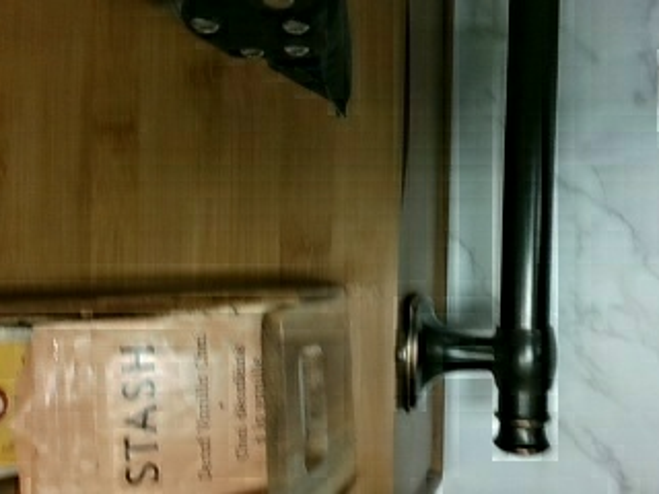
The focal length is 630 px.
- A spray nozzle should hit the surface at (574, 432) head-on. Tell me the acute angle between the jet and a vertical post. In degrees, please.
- 0°
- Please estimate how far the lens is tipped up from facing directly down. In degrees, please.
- 19°
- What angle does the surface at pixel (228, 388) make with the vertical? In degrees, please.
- 59°
